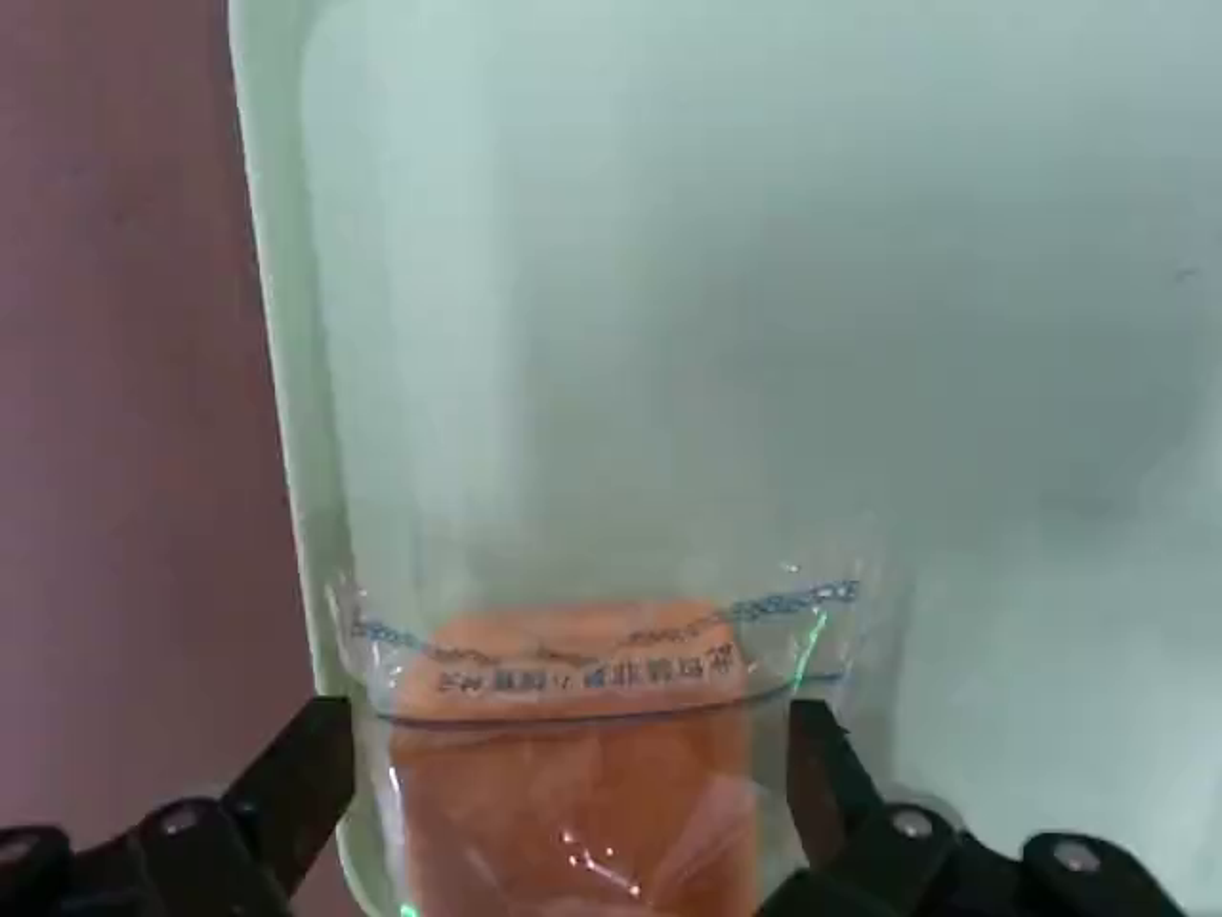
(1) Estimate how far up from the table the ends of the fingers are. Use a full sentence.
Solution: To bring its tips level with the table, the hand must descend 34 millimetres.
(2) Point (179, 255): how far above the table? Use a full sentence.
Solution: Measured up from the table, point (179, 255) is at 0 millimetres.
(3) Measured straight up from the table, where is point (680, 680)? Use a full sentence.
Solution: Relative to the table, the height of point (680, 680) is 24 millimetres.
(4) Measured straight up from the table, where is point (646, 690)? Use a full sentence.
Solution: Point (646, 690) is 27 millimetres above the table.
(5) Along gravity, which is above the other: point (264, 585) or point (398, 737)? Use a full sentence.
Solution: The one that's higher is point (398, 737).
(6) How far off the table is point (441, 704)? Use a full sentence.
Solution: Measured up from the table, point (441, 704) is at 31 millimetres.
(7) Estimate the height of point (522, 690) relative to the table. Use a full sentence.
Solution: Measured up from the table, point (522, 690) is at 28 millimetres.
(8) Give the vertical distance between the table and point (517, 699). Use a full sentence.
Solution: Point (517, 699) is 30 millimetres above the table.
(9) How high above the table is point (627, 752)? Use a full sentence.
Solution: Relative to the table, the height of point (627, 752) is 29 millimetres.
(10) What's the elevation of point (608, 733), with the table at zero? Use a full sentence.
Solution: Relative to the table, the height of point (608, 733) is 29 millimetres.
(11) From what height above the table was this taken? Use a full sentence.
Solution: The camera is 179 millimetres above the table.
